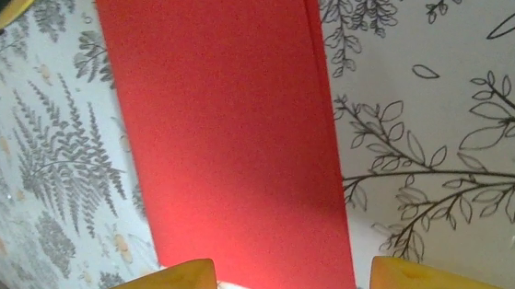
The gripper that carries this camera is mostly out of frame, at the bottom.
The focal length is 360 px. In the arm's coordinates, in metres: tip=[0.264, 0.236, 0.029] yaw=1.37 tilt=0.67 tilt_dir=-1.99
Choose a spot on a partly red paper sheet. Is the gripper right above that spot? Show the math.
Partly red paper sheet: at (205, 1)
Where the gripper would land: (327, 246)
Offset right in the image ~ -0.041 m
Offset up in the image ~ 0.069 m
Image right, in the arm's axes = (cos(yaw), sin(yaw)) = (cos(1.37), sin(1.37)) = (0.199, 0.980)
Image up, in the arm's axes = (-sin(yaw), cos(yaw)) = (-0.980, 0.199)
Move = offset right * image right + offset up * image up = -0.041 * (0.199, 0.980) + 0.069 * (-0.980, 0.199) = (-0.076, -0.026) m
Target = tip + move = (0.264, 0.236) + (-0.076, -0.026) = (0.188, 0.210) m
Length of the move = sqrt((-0.076)**2 + (-0.026)**2) = 0.080 m
Lined up (within 0.02 m)? 0.080 >= 0.02, so no
